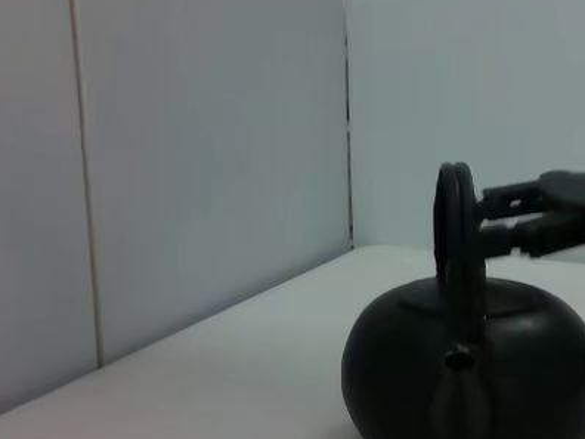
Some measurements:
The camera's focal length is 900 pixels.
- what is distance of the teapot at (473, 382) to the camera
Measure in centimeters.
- 37.8 centimeters
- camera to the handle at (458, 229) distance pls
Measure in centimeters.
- 42.7 centimeters
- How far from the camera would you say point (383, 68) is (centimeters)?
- 92.6 centimeters
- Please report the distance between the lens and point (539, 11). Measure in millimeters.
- 843 millimeters
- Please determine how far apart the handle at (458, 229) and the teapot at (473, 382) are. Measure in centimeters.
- 8.0 centimeters
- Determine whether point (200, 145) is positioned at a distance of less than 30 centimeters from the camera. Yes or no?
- no
